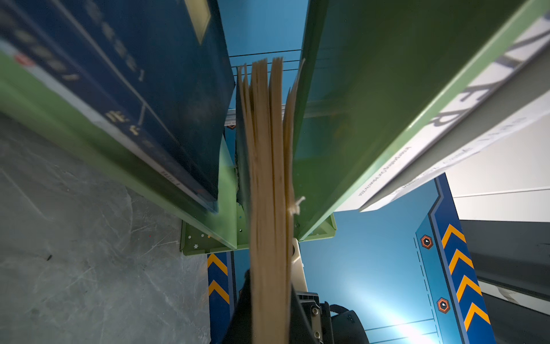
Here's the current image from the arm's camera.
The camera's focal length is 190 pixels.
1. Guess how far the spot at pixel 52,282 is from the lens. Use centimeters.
Roughly 17.3 cm.
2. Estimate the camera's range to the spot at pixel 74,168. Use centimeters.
Roughly 20.4 cm.
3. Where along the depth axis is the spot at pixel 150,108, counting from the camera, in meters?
Roughly 0.078 m.
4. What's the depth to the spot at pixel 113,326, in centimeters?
Roughly 23.5 cm.
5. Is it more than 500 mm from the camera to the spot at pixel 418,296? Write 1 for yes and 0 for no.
1
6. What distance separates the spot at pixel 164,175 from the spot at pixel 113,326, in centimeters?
Roughly 23.9 cm.
